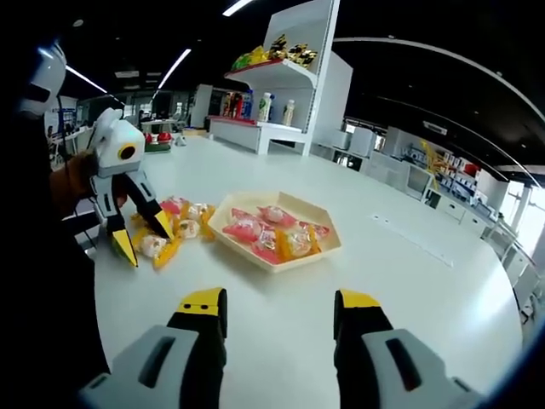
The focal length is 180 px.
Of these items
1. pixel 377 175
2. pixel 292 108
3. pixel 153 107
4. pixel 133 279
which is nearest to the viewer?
pixel 133 279

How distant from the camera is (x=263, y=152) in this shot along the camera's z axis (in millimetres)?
895

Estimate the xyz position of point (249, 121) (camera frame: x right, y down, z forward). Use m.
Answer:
(-0.153, -0.424, 0.837)

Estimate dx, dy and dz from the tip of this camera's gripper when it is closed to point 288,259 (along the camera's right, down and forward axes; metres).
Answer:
(-0.001, 0.015, 0.097)

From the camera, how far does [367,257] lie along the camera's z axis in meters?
0.281

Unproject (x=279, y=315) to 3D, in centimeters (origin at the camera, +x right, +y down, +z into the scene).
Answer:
(0.0, 11.7, 16.5)

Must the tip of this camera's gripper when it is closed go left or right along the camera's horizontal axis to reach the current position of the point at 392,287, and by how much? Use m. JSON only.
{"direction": "right", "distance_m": 0.164}

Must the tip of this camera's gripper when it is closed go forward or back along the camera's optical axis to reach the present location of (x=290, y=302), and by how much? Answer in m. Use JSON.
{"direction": "forward", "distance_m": 0.056}

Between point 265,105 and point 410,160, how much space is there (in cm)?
596.2

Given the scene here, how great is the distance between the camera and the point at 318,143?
275.5cm

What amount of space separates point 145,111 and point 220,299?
6528mm

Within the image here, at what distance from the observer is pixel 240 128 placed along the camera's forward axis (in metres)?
0.927

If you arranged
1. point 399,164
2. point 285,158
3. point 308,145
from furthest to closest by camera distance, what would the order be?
point 399,164, point 308,145, point 285,158

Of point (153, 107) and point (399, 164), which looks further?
point (153, 107)

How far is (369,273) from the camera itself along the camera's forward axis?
0.799ft

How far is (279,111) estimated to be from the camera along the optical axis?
106.1 centimetres

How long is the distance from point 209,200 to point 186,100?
237.36 inches

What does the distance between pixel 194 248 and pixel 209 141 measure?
1.008 m

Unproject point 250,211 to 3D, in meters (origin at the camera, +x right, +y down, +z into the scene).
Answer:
(-0.056, 0.013, 0.340)

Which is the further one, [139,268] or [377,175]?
[377,175]

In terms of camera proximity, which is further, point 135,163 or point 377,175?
point 377,175

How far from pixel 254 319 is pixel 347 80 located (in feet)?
12.551

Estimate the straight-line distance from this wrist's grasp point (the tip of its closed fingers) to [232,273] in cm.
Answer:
11.0

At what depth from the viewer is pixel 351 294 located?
91mm

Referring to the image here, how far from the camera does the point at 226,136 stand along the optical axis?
1065 millimetres

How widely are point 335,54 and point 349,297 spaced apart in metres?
3.590

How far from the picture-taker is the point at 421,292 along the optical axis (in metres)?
0.204
